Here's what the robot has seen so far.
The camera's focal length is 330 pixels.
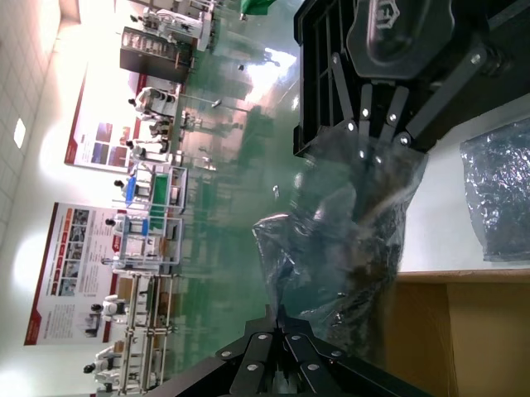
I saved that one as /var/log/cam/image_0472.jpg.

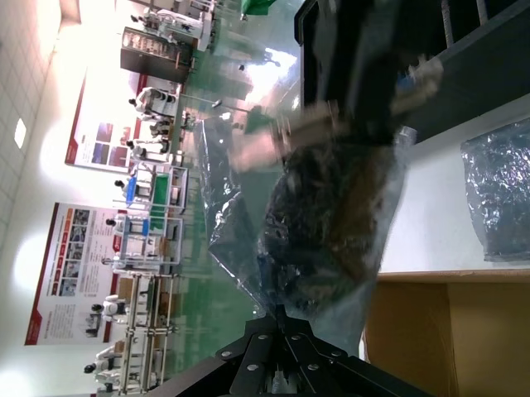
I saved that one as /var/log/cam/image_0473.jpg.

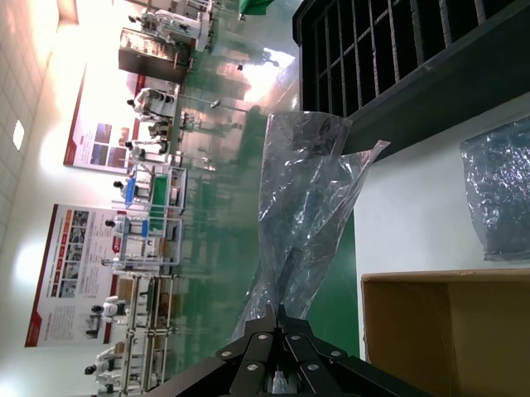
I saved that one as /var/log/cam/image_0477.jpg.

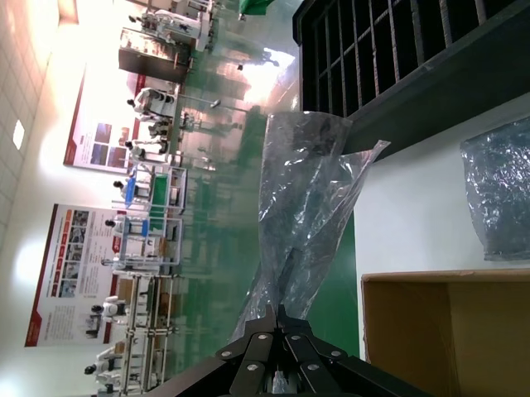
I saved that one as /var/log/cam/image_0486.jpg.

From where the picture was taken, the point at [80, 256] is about 21.8 ft away.
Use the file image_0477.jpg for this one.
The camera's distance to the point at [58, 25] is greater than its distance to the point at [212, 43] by 3.2 ft.
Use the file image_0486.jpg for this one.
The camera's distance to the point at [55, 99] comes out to 22.3 ft.
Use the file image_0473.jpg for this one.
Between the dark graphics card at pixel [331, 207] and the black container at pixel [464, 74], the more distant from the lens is the black container.
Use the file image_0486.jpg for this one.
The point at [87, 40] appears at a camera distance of 23.4 ft.
